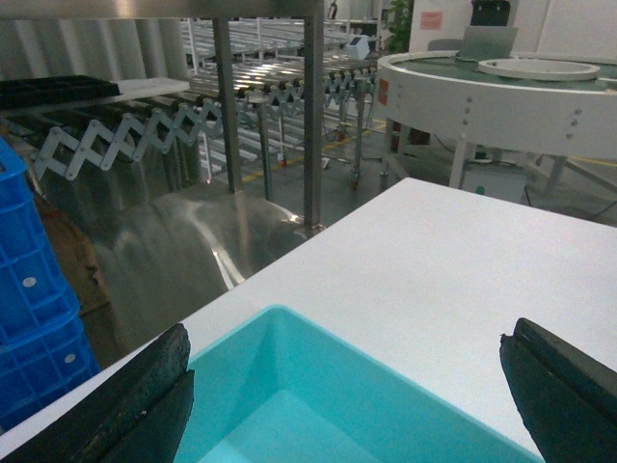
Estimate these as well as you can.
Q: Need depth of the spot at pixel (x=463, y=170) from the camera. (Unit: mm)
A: 1692 millimetres
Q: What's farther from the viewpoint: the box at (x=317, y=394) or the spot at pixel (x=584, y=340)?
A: the spot at pixel (x=584, y=340)
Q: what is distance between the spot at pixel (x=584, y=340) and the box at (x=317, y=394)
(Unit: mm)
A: 332 millimetres
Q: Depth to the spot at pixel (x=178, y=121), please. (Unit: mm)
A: 1439 millimetres
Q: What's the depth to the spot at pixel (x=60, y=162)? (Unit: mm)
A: 1183 millimetres
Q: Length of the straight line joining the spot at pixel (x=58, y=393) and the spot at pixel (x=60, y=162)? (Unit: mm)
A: 983 millimetres
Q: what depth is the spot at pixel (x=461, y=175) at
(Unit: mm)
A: 1690 millimetres
